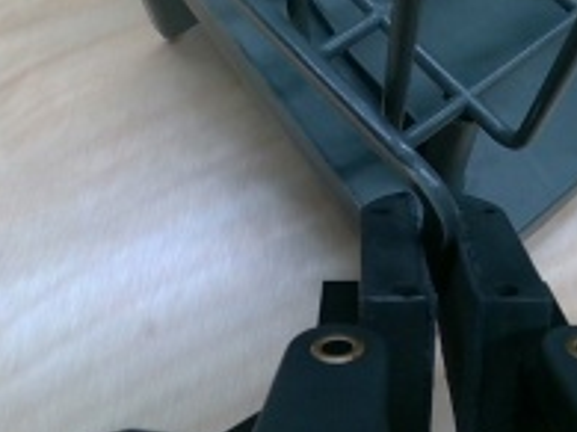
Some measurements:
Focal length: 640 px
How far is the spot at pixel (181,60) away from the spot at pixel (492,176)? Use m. 0.081 m
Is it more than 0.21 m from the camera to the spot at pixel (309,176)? Nope
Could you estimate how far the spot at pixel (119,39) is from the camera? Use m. 0.160 m
